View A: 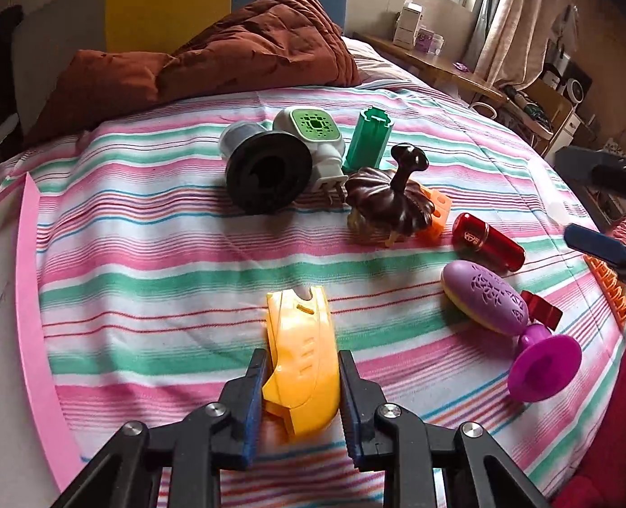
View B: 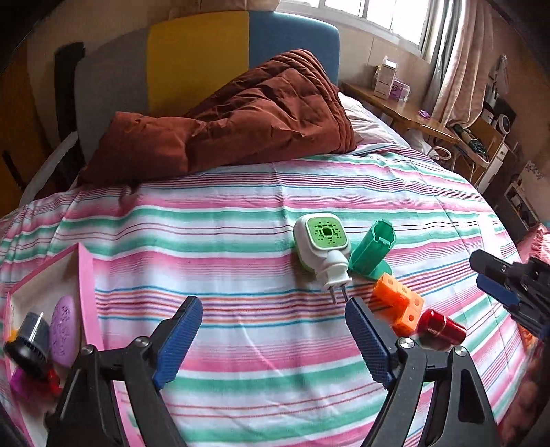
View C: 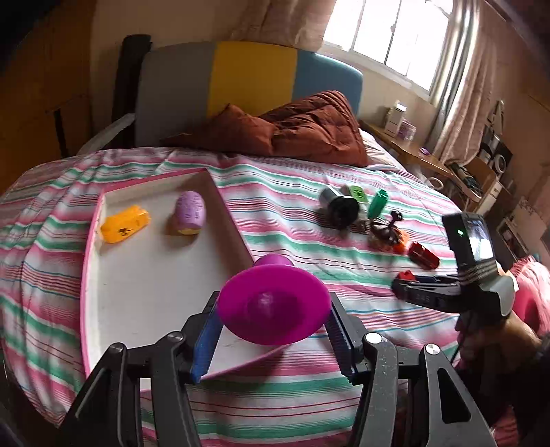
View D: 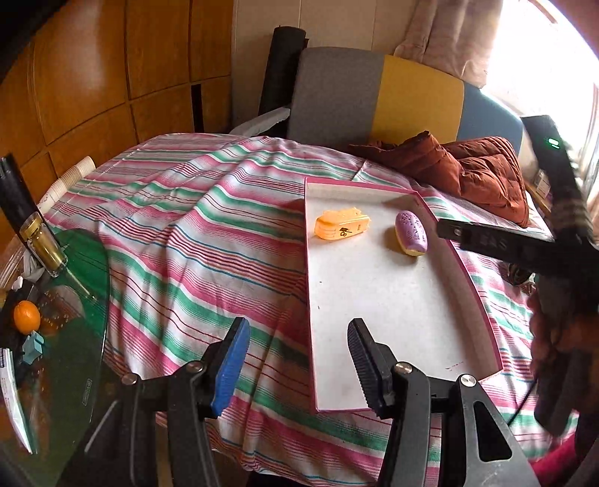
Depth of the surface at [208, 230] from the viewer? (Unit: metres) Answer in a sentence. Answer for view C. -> It's roughly 0.268 m from the lens.
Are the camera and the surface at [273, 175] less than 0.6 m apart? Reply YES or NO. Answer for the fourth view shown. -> YES
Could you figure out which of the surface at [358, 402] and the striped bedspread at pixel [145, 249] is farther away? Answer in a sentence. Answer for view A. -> It would be the striped bedspread at pixel [145, 249].
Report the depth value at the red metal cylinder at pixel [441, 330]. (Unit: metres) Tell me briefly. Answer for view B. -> Around 0.156 m.
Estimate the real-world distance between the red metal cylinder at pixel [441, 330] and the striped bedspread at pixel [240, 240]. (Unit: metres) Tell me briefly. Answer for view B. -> Just about 0.244 m.
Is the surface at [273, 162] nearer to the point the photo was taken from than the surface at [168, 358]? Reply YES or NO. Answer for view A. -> NO
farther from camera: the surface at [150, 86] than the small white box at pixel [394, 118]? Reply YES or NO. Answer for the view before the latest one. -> NO
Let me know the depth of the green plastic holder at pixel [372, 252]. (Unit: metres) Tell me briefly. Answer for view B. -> Around 0.186 m.
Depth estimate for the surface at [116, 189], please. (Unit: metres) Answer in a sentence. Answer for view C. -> The surface at [116, 189] sits about 0.265 m away.
